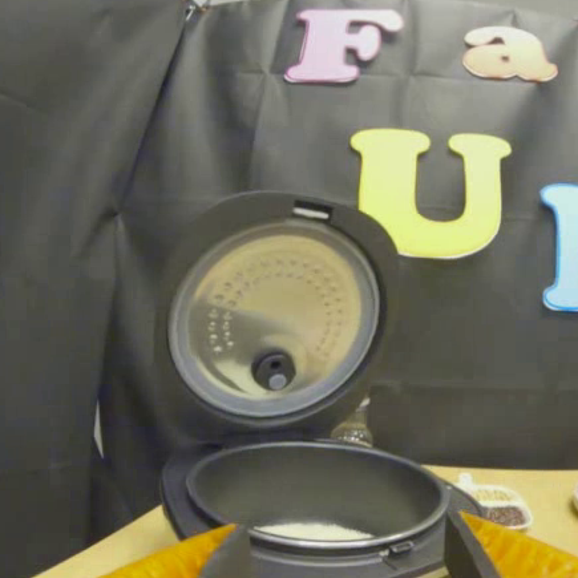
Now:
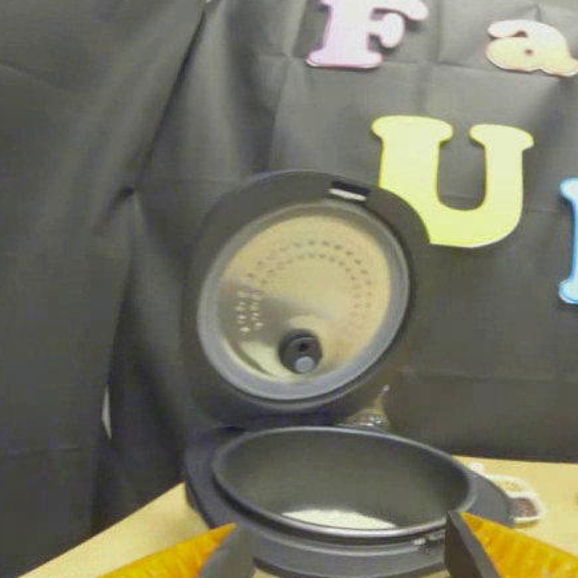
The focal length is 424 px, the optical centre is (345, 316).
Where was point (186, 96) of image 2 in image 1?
[166, 116]
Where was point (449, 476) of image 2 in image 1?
[423, 488]
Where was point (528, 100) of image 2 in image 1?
[505, 107]
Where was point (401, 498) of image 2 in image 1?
[376, 510]
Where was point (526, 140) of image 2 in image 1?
[504, 148]
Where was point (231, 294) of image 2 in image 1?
[202, 314]
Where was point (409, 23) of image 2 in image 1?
[386, 34]
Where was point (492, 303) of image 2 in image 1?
[475, 313]
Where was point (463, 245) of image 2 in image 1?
[443, 256]
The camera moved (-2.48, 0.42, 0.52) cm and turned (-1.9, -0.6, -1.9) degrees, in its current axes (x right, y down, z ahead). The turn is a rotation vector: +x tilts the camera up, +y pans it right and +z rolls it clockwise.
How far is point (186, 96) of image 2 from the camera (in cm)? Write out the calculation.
In image 1: (166, 116)
Lens distortion: too large to triangulate
Depth by eye ~ 88.2 cm
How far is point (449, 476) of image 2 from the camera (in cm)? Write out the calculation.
In image 1: (423, 488)
Lens distortion: too large to triangulate
Depth by eye ~ 35.0 cm
